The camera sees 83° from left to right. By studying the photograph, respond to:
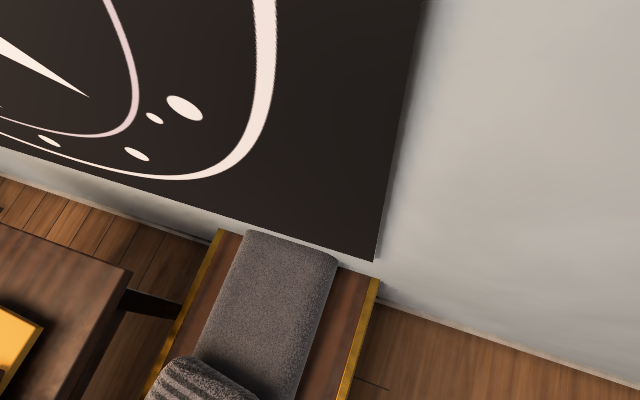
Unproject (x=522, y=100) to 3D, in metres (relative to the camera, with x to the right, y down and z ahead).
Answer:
(0.166, -0.082, 0.297)

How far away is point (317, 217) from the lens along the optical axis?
698mm

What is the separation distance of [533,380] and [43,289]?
60.79 inches

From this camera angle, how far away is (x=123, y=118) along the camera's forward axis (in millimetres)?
575

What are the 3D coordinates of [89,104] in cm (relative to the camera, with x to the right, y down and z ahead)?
(-36.3, -15.1, 57.0)

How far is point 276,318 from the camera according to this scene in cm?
95.5

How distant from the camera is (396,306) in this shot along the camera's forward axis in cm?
138.8

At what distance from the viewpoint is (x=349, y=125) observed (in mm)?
381

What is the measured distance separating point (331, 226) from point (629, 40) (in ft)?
1.787

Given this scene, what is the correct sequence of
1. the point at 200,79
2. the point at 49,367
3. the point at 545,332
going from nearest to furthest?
the point at 200,79 < the point at 49,367 < the point at 545,332

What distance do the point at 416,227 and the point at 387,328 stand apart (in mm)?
919

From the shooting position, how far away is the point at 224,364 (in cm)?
92.2

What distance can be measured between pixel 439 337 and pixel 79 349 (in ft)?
3.833

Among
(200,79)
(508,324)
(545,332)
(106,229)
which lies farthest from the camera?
(106,229)

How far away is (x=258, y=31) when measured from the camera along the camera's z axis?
0.990 ft

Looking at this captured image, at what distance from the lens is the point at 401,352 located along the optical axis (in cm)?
137.7

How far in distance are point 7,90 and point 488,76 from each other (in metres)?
0.777

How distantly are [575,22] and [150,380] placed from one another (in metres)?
1.221

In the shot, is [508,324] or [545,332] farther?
[508,324]

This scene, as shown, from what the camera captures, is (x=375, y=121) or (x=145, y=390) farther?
(x=145, y=390)

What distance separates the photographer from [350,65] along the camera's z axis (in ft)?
0.989

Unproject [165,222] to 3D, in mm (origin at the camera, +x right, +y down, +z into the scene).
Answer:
(-640, 93, 1497)

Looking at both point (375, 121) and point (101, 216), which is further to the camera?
point (101, 216)
